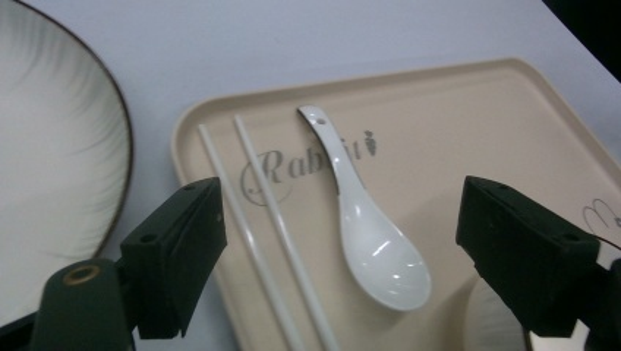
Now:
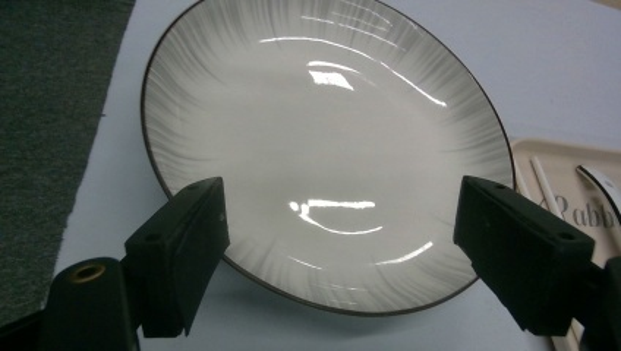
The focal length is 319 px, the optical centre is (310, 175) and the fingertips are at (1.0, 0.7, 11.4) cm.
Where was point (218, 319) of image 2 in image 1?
out of view
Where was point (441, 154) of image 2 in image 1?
[74, 156]
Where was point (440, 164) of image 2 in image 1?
[71, 172]
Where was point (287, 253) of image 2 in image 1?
out of view
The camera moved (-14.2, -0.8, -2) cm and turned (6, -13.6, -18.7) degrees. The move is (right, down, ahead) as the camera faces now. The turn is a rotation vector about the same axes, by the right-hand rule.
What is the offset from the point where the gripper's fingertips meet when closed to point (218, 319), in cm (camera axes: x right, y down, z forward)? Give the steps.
In image 1: out of view, so can't triangulate
Depth ≈ 12.5 cm
Right of the camera = (x - centre x) × depth / focal length = (218 - 310) × 12.5 / 319 = -3.6 cm
Down from the camera = (y - centre y) × depth / focal length = (319 - 175) × 12.5 / 319 = 5.6 cm
Offset = (right, down, depth) - fingertips = (-3.6, 5.6, 12.5) - (1.0, 0.7, 11.4) = (-4.6, 4.9, 1.1) cm
Between the fingers? no
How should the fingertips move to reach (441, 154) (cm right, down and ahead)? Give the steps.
In image 1: (74, 156)
Lens distortion: small
With the camera's turn undone = (74, 156) rotated by (-6, 13.6, 18.7) degrees = (186, 136)
Shift in x = 186 - 441 = -255 px
Pixels from centre = 186 - 310 = -124 px
Depth = (focal length × move right - pixels from centre × move ahead) / shift = (319 × (-14.2) - (-124) × (-2)) / (-255) = (-4529.8 - 248) / (-255) = -4777.8 / (-255) = 18.7 cm
Right of the camera = (x - centre x) × depth / focal length = (441 - 310) × 18.7 / 319 = 7.7 cm
Down from the camera = (y - centre y) × depth / focal length = (154 - 175) × 18.7 / 319 = -1.2 cm
Offset = (right, down, depth) - fingertips = (7.7, -1.2, 18.7) - (1.0, 0.7, 11.4) = (6.7, -1.9, 7.3) cm
Between the fingers? no
